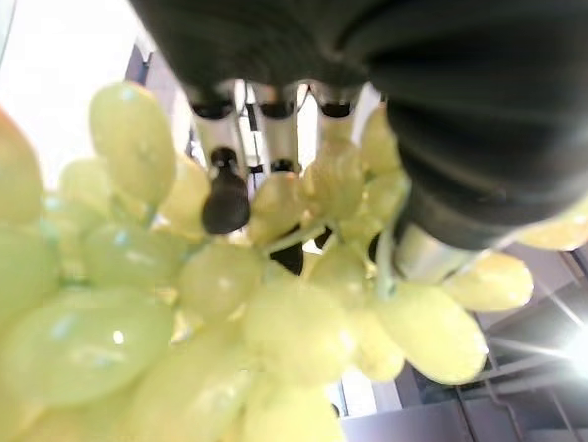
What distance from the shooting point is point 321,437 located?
8.1cm

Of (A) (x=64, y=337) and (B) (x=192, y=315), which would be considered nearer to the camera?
(A) (x=64, y=337)

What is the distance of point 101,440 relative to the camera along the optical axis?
7.9 centimetres

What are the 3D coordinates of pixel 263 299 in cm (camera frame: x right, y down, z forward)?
(-0.9, 2.3, 9.0)

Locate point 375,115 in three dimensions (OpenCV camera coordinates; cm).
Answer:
(3.0, -3.8, 11.8)

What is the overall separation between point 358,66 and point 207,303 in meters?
0.073

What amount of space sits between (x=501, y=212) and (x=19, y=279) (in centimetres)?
10.9

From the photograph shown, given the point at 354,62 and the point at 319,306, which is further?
the point at 319,306

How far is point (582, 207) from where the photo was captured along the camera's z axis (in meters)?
0.087

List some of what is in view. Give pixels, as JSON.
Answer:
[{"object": "grapes", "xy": [230, 319]}]

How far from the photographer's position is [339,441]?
0.082 m

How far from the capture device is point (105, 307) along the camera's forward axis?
8.0cm

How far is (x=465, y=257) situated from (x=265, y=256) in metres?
0.061

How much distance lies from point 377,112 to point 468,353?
0.089 meters

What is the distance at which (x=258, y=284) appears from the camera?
0.323 feet

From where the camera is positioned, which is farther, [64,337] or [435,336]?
[435,336]

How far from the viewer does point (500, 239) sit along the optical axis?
0.202 feet

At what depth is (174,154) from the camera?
110mm
